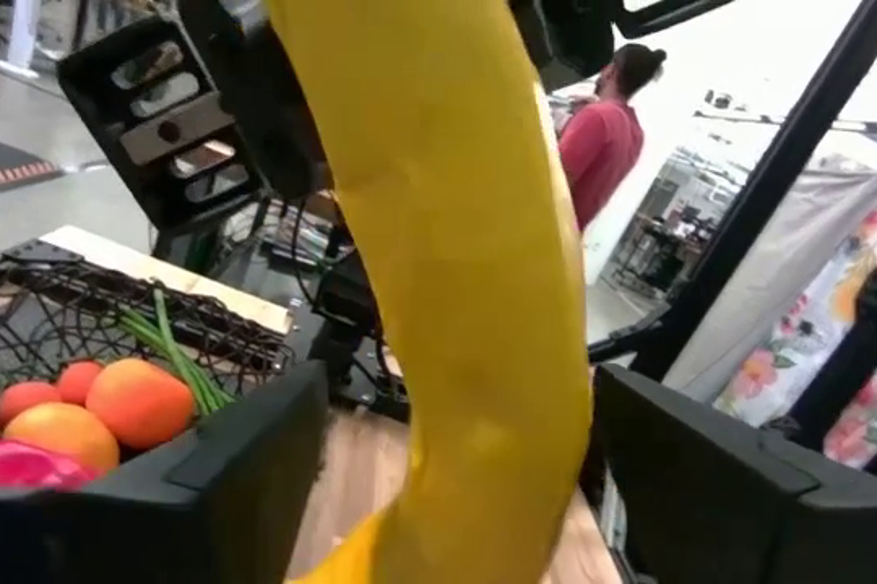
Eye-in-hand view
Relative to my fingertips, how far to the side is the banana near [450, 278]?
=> left: 0.6 centimetres
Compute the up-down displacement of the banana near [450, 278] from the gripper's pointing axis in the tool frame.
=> up: 3.0 centimetres
